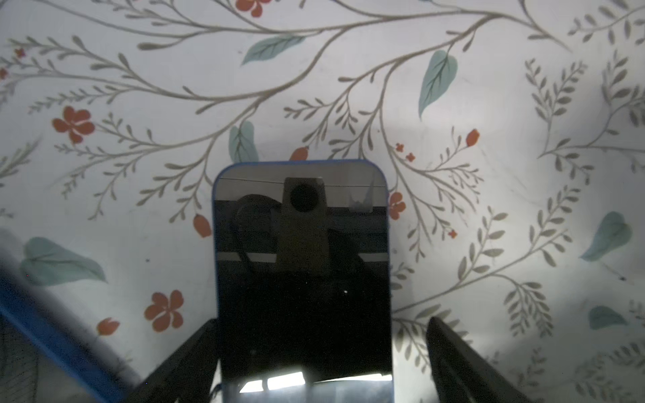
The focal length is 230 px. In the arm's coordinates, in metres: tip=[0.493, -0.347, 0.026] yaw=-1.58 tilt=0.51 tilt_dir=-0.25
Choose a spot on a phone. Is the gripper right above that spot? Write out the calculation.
Phone: at (301, 216)
Spot straight below the gripper: (322, 329)
Gap right in the picture ≈ -0.008 m
Gap up in the picture ≈ 0.045 m
Picture right, in the arm's axes = (cos(yaw), sin(yaw)) = (cos(-1.58), sin(-1.58)) = (-0.009, -1.000)
Picture up, in the arm's axes = (-sin(yaw), cos(yaw)) = (1.000, -0.009)
Move = gap right × picture right + gap up × picture up = -0.008 × (-0.009, -1.000) + 0.045 × (1.000, -0.009) = (0.045, 0.008) m
New position = tip + move = (0.493, -0.347) + (0.045, 0.008) = (0.538, -0.339) m
Length of the move = √(0.045² + 0.008²) = 0.046 m
Lined up (within 0.02 m)? 0.046 ≥ 0.02, so no
